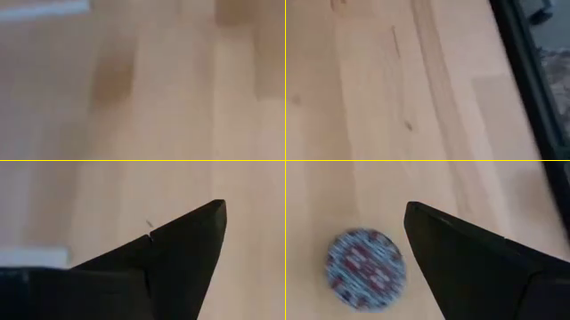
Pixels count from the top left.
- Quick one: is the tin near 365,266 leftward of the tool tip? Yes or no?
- No.
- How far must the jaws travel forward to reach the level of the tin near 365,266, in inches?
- The tin near 365,266 is 4 inches ahead.
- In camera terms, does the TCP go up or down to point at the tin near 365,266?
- Head down to aim at the tin near 365,266.
